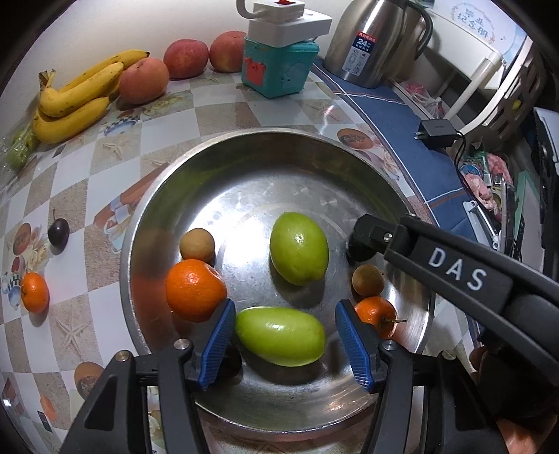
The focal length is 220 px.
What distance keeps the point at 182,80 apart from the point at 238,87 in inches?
3.88

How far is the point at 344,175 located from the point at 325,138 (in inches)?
1.53

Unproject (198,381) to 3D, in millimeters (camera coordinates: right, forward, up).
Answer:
(-29, 58, -46)

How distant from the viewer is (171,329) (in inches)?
4.72

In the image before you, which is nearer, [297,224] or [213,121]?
[297,224]

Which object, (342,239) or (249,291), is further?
(342,239)

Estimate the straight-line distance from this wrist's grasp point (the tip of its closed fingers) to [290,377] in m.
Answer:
0.06

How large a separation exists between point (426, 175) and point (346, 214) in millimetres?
179

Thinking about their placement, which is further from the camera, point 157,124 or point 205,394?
point 157,124

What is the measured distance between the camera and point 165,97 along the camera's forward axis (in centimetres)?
20.8

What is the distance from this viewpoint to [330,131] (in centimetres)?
23.1

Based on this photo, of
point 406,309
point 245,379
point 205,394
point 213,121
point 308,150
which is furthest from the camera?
point 213,121

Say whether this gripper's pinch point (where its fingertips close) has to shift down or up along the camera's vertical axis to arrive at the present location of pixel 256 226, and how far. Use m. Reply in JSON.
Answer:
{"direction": "up", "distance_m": 0.050}

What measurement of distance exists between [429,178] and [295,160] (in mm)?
213

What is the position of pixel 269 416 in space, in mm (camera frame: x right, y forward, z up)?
(-8, 103, -107)

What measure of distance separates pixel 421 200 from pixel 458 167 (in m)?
0.21

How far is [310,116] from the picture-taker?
0.774 ft

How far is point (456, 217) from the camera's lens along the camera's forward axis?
0.780 ft

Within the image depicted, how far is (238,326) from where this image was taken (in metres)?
0.11

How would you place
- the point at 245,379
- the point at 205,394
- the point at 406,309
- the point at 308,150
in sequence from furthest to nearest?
the point at 308,150 > the point at 406,309 > the point at 245,379 > the point at 205,394

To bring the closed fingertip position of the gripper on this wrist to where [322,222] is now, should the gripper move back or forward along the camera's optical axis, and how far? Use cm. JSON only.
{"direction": "forward", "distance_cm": 5.1}

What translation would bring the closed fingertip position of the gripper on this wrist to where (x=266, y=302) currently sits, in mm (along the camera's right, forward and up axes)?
(-12, 19, -6)

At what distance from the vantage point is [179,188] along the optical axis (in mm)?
143

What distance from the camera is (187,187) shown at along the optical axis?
0.15 m

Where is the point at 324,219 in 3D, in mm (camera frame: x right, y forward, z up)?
(36, 183, 23)

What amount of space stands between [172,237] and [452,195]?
37.1 cm

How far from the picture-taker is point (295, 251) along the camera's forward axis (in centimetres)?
13.1
